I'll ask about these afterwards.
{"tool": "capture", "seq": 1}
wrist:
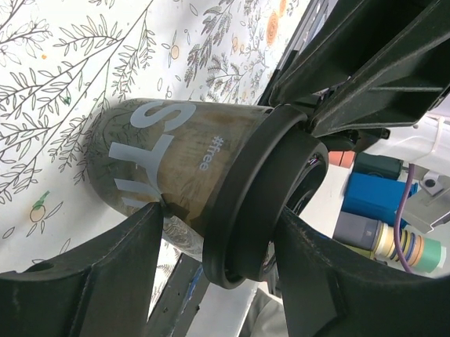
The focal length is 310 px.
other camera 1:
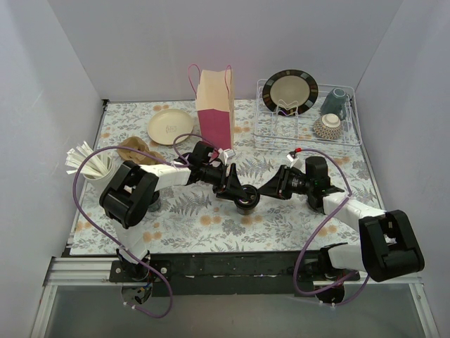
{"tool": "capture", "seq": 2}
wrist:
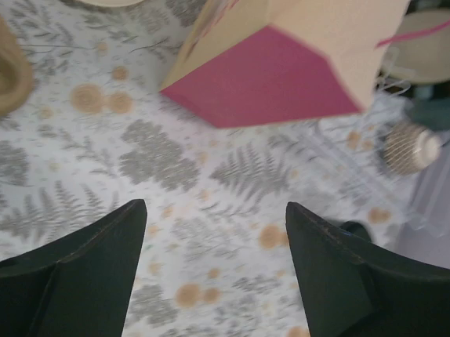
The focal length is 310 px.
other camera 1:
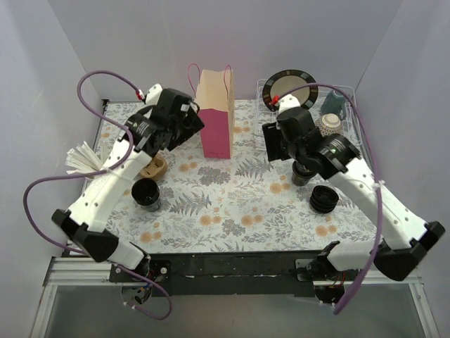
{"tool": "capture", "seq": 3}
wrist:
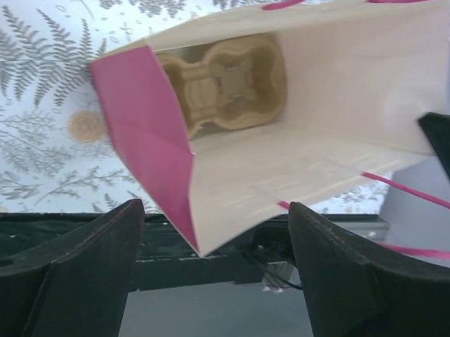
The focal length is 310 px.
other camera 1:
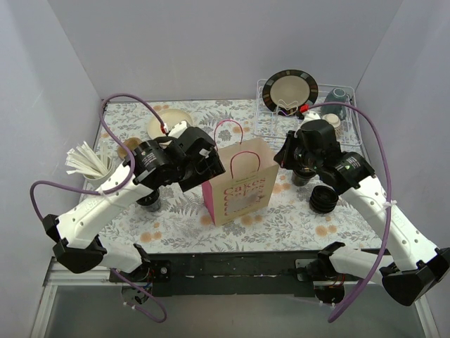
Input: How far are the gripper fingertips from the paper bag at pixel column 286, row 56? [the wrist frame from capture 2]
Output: Around 13.5 centimetres, I'd say.
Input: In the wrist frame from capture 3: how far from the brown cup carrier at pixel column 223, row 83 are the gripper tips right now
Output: 27.4 centimetres.
